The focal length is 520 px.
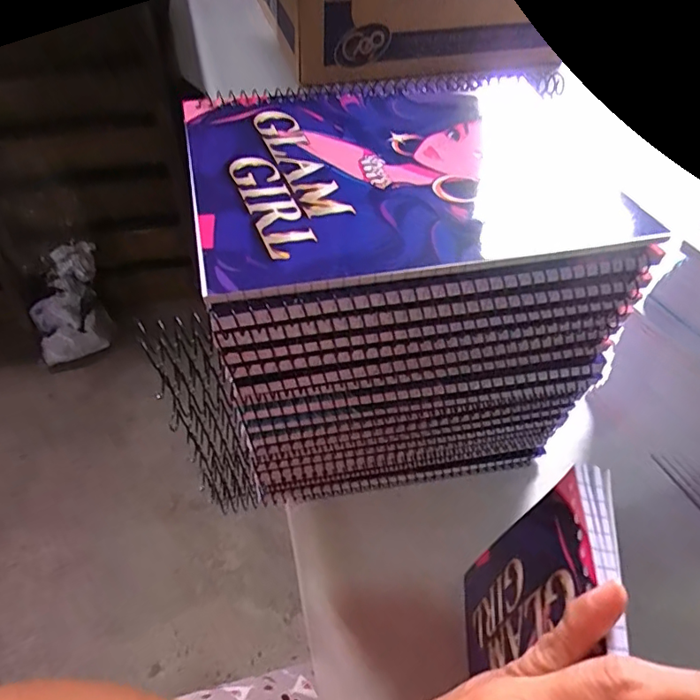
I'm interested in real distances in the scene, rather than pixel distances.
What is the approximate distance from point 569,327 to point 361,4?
57.5 centimetres

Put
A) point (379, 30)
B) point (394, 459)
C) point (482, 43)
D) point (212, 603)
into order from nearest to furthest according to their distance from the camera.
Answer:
1. point (394, 459)
2. point (379, 30)
3. point (482, 43)
4. point (212, 603)

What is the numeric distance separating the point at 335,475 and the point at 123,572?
92.9cm

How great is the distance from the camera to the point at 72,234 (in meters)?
1.31

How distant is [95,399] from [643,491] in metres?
1.21

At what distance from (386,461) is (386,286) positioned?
0.15 meters

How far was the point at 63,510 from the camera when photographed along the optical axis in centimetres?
108.5

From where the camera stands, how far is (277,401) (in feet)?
0.82

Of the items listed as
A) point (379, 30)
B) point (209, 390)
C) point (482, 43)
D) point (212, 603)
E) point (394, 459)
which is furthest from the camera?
point (212, 603)

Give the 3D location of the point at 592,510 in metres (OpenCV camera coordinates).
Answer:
(0.091, 0.060, 0.197)

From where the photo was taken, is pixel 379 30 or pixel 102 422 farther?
pixel 102 422

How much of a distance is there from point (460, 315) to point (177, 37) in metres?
1.16

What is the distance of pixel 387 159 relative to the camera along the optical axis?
25.5cm

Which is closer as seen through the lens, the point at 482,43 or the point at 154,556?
the point at 482,43

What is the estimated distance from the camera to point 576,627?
0.17 m

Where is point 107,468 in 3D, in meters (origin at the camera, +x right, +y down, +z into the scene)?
(-0.512, 0.251, 1.105)

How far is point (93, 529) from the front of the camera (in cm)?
107.8

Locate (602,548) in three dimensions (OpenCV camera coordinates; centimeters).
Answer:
(9.1, 7.1, 18.8)

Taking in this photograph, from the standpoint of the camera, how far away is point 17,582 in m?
1.05

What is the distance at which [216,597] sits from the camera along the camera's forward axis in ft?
3.44

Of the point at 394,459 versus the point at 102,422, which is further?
the point at 102,422

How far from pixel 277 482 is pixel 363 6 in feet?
1.98

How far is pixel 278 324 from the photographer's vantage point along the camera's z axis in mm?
201
